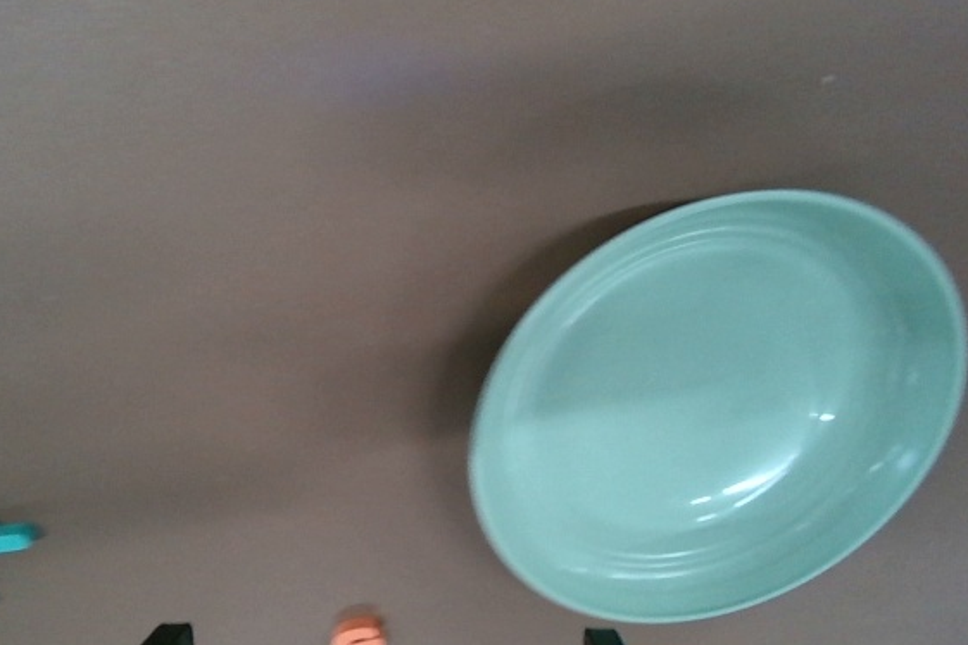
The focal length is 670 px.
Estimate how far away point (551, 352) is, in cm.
26.2
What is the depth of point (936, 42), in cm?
22.4
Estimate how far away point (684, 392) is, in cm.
27.9
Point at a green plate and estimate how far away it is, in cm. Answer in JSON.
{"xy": [711, 399], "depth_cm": 28.2}
